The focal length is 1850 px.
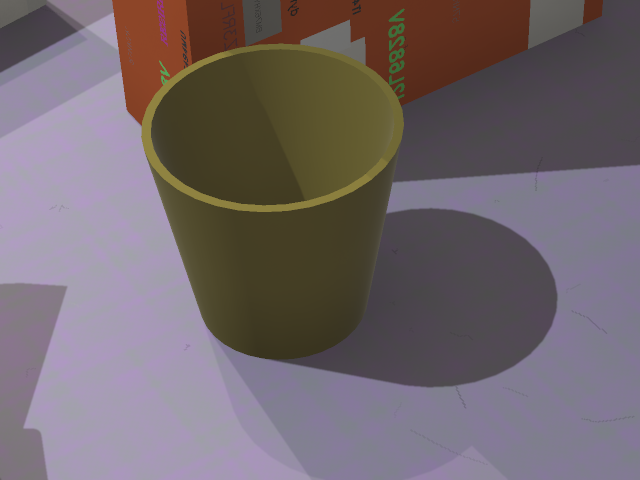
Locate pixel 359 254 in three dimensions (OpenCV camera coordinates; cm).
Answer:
(1.2, 0.5, 58.3)

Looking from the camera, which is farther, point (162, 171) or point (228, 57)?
point (228, 57)

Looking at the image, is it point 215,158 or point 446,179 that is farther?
point 446,179

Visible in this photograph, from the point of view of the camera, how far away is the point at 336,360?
60.9cm

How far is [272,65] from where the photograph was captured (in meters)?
0.609

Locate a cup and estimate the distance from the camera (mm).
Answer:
[276,155], 628 mm

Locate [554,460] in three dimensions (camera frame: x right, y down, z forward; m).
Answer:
(0.073, 0.068, 0.575)

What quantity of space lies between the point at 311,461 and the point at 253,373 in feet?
0.139

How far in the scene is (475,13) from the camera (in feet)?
2.283

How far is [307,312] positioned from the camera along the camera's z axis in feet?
1.938

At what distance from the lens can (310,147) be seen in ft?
2.047

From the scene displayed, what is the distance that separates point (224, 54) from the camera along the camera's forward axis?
0.604 metres

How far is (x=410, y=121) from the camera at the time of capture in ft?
2.286

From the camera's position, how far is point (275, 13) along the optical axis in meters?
0.637

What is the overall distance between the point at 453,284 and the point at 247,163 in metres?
0.081

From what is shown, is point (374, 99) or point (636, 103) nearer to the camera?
point (374, 99)

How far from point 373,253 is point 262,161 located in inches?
2.28
